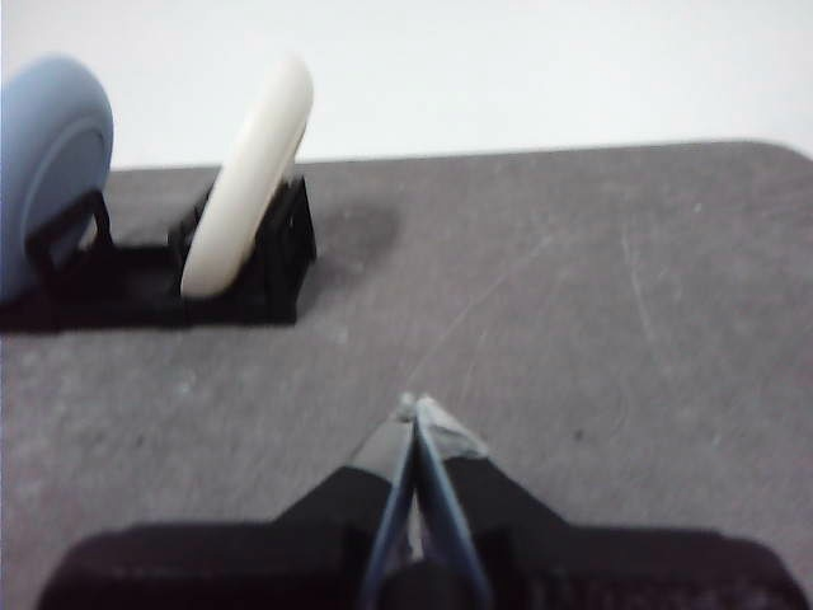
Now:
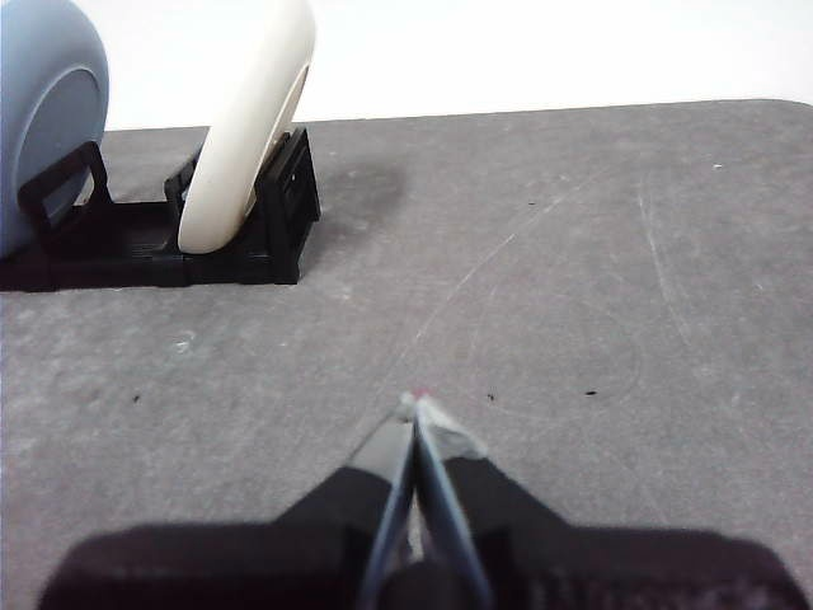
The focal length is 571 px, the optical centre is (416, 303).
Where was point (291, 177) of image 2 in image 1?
[289, 223]
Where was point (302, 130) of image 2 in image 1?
[300, 178]
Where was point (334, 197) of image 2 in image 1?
[330, 238]
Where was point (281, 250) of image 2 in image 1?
[279, 292]
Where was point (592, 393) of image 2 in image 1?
[580, 435]
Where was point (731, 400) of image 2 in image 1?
[711, 442]
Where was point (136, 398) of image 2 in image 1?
[139, 441]
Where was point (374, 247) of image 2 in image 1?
[369, 288]
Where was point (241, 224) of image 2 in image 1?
[242, 270]
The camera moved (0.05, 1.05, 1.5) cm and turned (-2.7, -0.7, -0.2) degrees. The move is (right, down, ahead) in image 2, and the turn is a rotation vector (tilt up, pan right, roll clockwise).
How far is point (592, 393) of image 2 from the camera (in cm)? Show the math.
In image 1: (580, 435)
Lens distortion: small
With the camera's turn undone = (580, 435) rotated by (2.7, 0.7, 0.2) degrees = (586, 408)
Shift in y = 408 - 393 = 15 px
Pixels from centre = 408 - 303 = 105 px
Depth = (focal length * move down - pixels from centre * move ahead) / shift = (571 * 1.05 - 105 * 1.5) / 15 = (599.55 - 157.5) / 15 = 442.05 / 15 = 29.5 cm
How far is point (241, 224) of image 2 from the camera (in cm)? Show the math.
In image 1: (242, 270)
Lens distortion: small
With the camera's turn undone = (242, 270) rotated by (2.7, 0.7, 0.2) degrees = (249, 242)
Shift in y = 242 - 224 = 18 px
Pixels from centre = 242 - 303 = -61 px
Depth = (focal length * move down - pixels from centre * move ahead) / shift = (571 * 1.05 - (-61) * 1.5) / 18 = (599.55 - (-91.5)) / 18 = 691.05 / 18 = 38.4 cm
